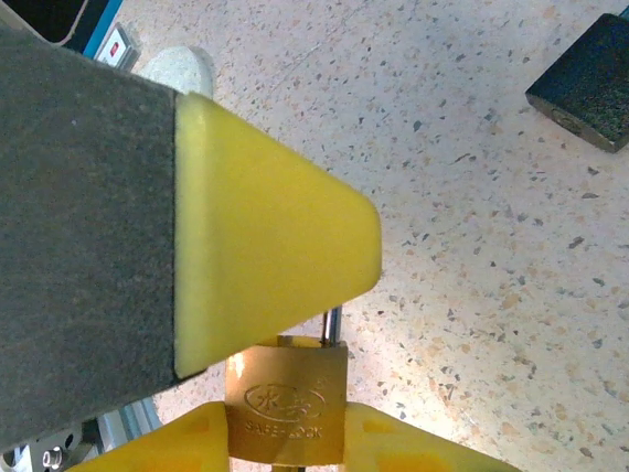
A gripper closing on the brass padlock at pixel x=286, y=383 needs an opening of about 0.025 meters.
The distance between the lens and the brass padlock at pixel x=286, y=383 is 0.086 meters.
